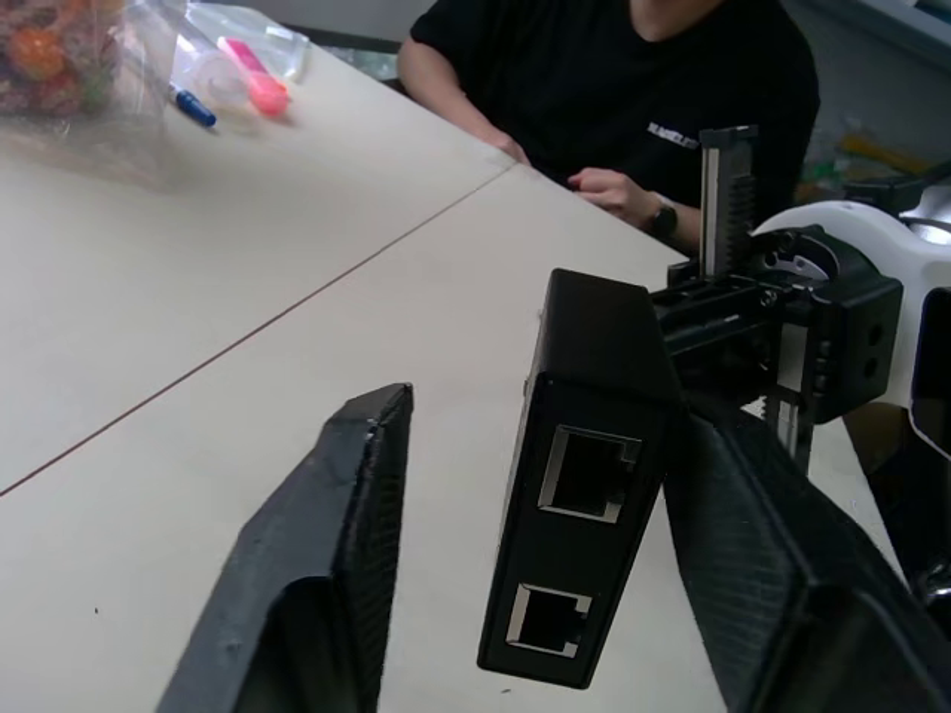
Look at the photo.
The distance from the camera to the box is 9 cm.
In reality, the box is 2 cm wide.
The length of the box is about 8 cm.
